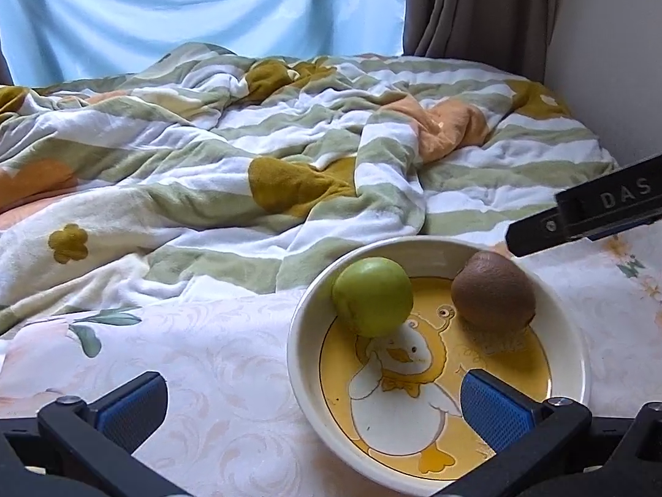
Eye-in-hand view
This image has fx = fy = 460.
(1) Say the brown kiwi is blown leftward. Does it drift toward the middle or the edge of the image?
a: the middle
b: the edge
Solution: a: the middle
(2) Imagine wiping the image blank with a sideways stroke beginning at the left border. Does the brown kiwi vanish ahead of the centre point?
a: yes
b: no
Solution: b: no
